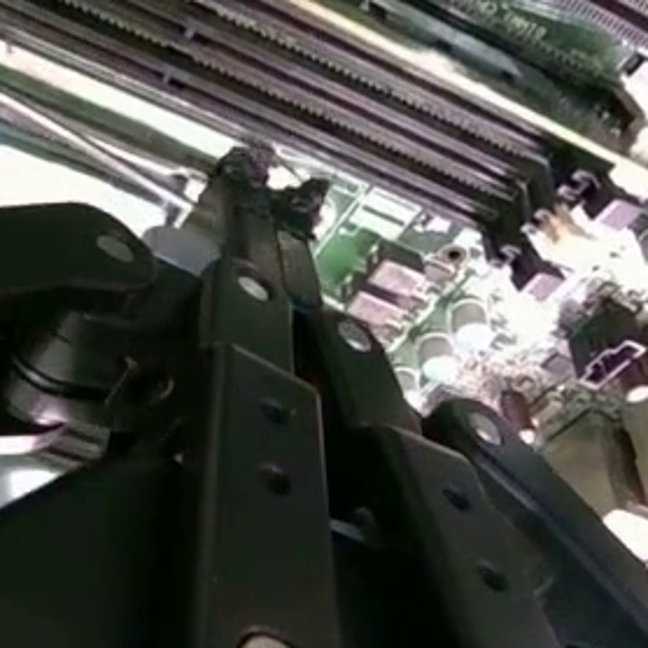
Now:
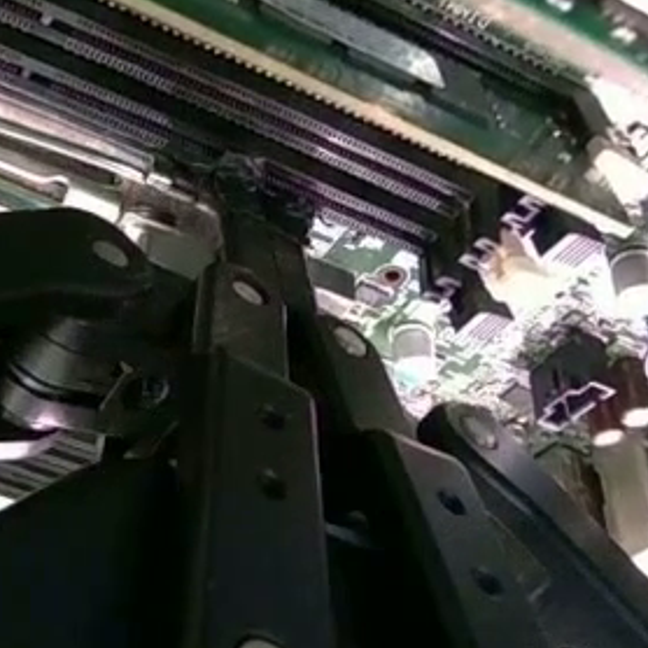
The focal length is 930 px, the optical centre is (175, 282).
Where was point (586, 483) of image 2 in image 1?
[618, 442]
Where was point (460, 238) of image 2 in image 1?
[519, 214]
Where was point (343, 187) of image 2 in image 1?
[421, 173]
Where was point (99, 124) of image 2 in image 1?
[220, 121]
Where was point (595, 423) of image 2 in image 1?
[627, 381]
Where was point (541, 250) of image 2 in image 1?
[591, 216]
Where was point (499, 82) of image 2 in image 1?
[555, 79]
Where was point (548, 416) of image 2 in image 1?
[589, 375]
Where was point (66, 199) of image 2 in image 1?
[185, 189]
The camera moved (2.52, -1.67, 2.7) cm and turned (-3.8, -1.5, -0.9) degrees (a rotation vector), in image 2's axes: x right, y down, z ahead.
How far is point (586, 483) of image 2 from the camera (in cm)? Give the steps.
In image 1: (618, 442)
Lens distortion: small
Without the rotation = (618, 442) rotated by (3.8, 1.5, 0.9) degrees = (642, 388)
Disparity in y = 388 - 483 = -95 px
Pixels from centre = 388 - 282 = 106 px
Depth = (focal length * move down - pixels from centre * move ahead) / disparity = (930 * (-1.67) - 106 * 2.7) / (-95) = (-1553.1 - 286.2) / (-95) = -1839.3 / (-95) = 19.4 cm
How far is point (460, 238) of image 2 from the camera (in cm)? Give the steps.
In image 1: (519, 214)
Lens distortion: small
Without the rotation = (519, 214) rotated by (3.8, 1.5, 0.9) degrees = (551, 156)
Disparity in x = 551 - 460 = 91 px
Pixels from centre = 551 - 175 = 376 px
Depth = (focal length * move right - pixels from centre * move ahead) / disparity = (930 * 2.52 - 376 * 2.7) / 91 = (2343.6 - 1015.2) / 91 = 1328.4 / 91 = 14.6 cm
